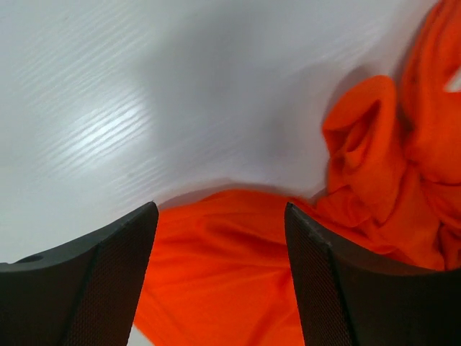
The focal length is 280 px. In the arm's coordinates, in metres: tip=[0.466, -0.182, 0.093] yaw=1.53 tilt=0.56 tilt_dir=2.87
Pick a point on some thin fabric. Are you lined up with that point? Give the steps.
Thin fabric: at (218, 288)
Spot straight below the gripper: (209, 163)
Offset right in the image ≈ 0.006 m
Offset up in the image ≈ -0.123 m
Image right, in the arm's axes = (cos(yaw), sin(yaw)) = (cos(1.53), sin(1.53)) = (0.041, 0.999)
Image up, in the arm's axes = (-sin(yaw), cos(yaw)) = (-0.999, 0.041)
Move = offset right × image right + offset up × image up = 0.006 × (0.041, 0.999) + (-0.123) × (-0.999, 0.041) = (0.123, 0.001) m
New position = tip + move = (0.466, -0.182) + (0.123, 0.001) = (0.589, -0.181) m
Length of the move = √(0.123² + 0.001²) = 0.123 m
Lined up (within 0.02 m)? 0.123 ≥ 0.02, so no
